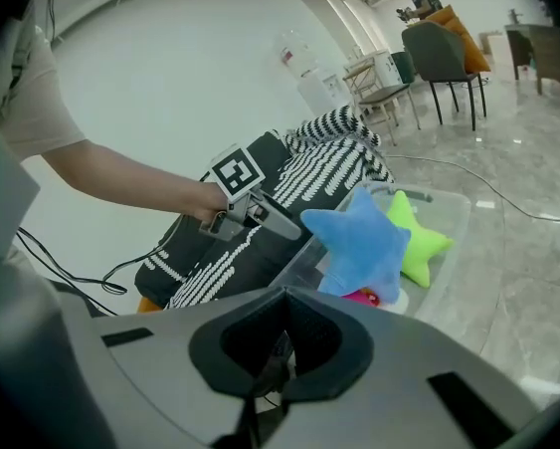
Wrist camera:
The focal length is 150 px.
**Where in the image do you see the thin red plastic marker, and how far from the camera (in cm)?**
Not in the image

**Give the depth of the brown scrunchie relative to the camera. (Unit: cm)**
Not in the image

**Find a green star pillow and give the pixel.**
[419, 243]

